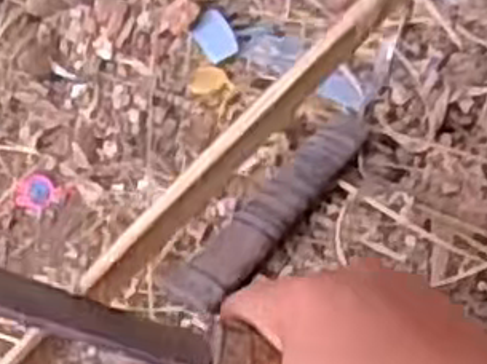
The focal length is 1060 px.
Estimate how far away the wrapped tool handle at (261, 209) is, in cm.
93.4
